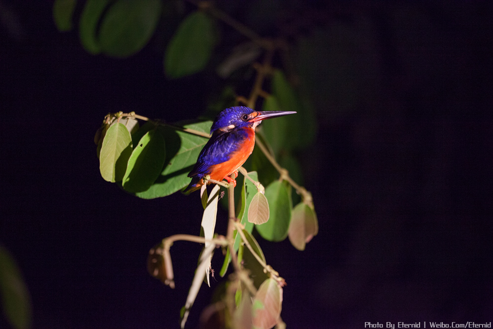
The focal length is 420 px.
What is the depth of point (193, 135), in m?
0.469
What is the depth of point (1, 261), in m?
0.295
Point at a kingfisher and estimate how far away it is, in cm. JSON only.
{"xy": [228, 144], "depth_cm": 38.9}
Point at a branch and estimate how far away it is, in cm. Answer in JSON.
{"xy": [160, 123], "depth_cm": 43.9}
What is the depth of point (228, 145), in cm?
38.9
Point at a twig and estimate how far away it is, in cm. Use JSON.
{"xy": [231, 224], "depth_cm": 35.8}
